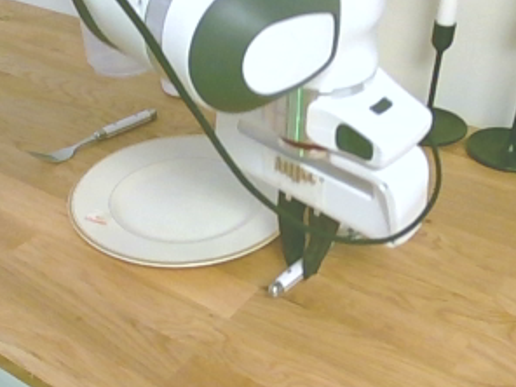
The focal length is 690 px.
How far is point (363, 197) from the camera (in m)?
0.53
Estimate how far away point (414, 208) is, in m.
0.52
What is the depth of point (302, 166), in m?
0.56
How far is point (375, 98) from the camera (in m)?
0.49
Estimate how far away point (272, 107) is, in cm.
50.9
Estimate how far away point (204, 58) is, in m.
0.39
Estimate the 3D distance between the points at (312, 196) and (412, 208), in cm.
8.8
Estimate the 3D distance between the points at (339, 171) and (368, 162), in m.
0.04
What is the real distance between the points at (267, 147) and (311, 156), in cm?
4.4
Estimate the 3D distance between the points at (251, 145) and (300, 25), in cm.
19.6
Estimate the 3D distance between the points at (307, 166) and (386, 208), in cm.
7.5
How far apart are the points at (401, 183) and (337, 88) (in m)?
0.08
